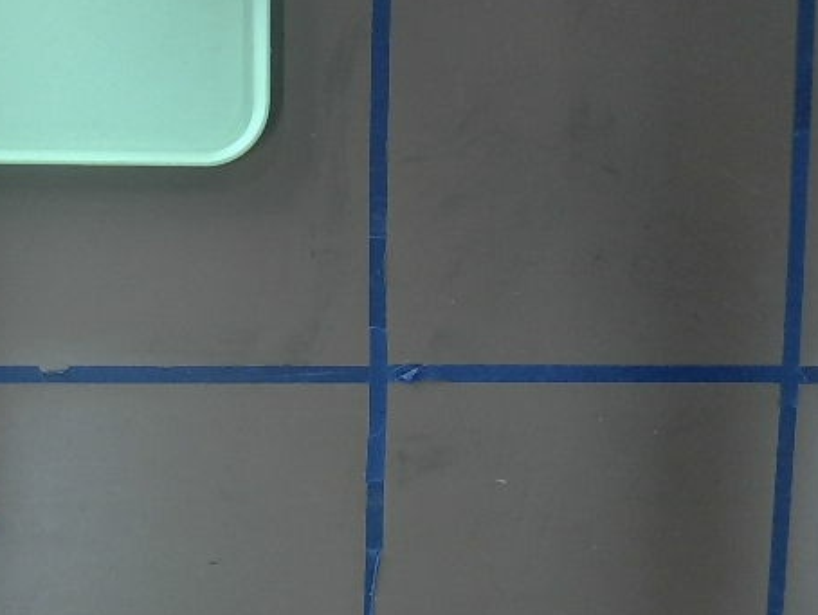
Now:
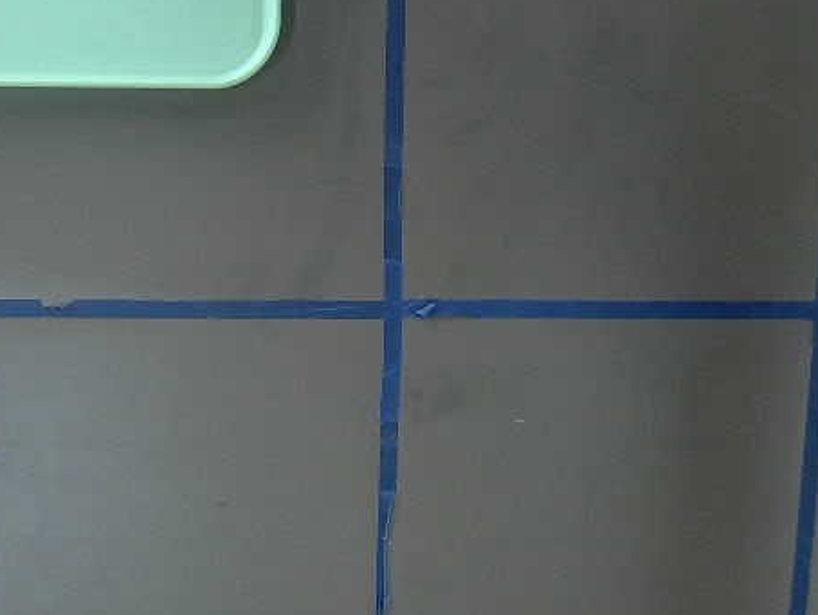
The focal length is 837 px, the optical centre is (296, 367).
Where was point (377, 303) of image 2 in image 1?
[363, 368]
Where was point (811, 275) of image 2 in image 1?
[777, 340]
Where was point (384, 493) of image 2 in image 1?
[371, 550]
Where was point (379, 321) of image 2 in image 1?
[364, 385]
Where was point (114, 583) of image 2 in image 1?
out of view
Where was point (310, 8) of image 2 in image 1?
[298, 89]
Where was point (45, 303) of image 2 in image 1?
[43, 369]
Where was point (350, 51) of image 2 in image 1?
[336, 130]
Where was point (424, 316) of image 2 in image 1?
[408, 380]
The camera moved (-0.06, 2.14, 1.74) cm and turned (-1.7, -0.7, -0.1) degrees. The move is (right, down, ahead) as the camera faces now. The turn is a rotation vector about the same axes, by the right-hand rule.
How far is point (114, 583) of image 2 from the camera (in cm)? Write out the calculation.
Match in image 1: out of view, so can't triangulate
Estimated depth ≈ 46.4 cm
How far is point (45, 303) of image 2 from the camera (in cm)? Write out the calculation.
Match in image 1: (43, 369)
Lens distortion: small
Corrected for the turn = (43, 369) rotated by (1.7, 0.7, 0.1) degrees = (54, 344)
Shift in y = 344 - 303 = 41 px
Pixels from centre = 344 - 367 = -23 px
Depth = (focal length · move down - pixels from centre · move ahead) / shift = (837 · 2.14 - (-23) · 1.74) / 41 = (1791.18 - (-40.02)) / 41 = 1831.2 / 41 = 44.7 cm
